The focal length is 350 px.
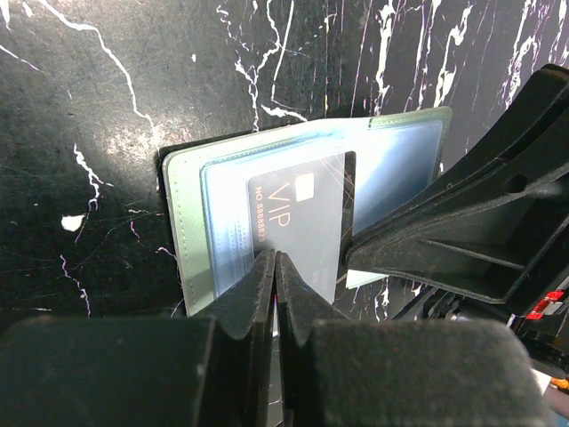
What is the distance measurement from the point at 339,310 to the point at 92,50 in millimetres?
93

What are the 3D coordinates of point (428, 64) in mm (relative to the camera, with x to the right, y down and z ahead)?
(90, -90, 206)

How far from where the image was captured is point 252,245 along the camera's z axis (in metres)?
0.146

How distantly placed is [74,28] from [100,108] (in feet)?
0.068

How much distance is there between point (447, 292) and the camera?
389 millimetres

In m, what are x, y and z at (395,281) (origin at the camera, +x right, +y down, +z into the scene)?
(0.098, 0.054, 0.290)

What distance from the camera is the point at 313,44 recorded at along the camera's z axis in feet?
0.467

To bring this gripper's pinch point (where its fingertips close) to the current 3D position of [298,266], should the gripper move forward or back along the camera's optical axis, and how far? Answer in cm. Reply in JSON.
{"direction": "back", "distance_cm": 3.0}

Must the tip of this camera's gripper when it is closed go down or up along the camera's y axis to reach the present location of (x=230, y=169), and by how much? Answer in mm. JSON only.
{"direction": "up", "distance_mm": 35}

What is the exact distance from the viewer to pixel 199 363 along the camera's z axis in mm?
39

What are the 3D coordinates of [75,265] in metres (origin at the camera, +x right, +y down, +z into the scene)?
(-0.064, 0.016, 0.110)

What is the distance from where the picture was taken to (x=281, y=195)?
145 millimetres

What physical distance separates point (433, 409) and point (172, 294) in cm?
12.4

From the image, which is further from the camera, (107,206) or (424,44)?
(424,44)

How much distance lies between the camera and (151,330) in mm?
33

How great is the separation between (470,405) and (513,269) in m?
0.166

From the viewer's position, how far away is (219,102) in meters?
0.123

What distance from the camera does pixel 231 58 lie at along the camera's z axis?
0.120 meters

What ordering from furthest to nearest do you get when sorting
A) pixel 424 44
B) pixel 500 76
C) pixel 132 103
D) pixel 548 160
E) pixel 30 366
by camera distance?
pixel 500 76 → pixel 424 44 → pixel 548 160 → pixel 132 103 → pixel 30 366

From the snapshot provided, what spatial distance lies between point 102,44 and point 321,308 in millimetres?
91

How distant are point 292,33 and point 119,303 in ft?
0.394

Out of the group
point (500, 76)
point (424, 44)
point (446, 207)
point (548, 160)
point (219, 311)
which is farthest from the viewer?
point (500, 76)

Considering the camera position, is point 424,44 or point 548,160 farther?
point 424,44

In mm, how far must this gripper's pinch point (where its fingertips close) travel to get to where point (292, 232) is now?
15

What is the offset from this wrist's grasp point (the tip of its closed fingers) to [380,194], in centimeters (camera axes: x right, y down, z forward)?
(5.6, -3.0, 3.3)

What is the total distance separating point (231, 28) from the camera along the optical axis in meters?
0.116

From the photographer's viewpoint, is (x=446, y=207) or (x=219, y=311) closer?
(x=219, y=311)
